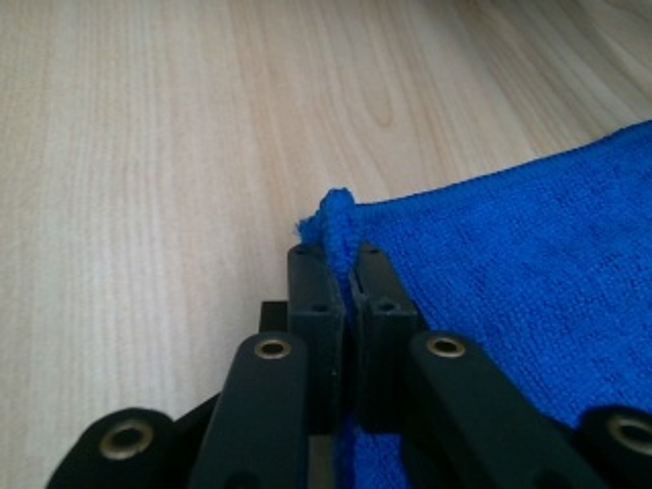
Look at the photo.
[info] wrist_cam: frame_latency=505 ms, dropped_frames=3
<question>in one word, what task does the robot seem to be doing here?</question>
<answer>folding</answer>
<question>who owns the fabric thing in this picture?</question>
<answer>can't tell from the photo</answer>
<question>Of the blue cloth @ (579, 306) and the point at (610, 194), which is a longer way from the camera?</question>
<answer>the point at (610, 194)</answer>
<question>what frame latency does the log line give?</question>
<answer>505 ms</answer>
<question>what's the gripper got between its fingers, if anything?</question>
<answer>the corner of a blue cloth</answer>
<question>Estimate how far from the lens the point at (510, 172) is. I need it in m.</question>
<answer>0.138 m</answer>
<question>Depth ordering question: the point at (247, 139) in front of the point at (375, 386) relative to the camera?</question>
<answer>no</answer>
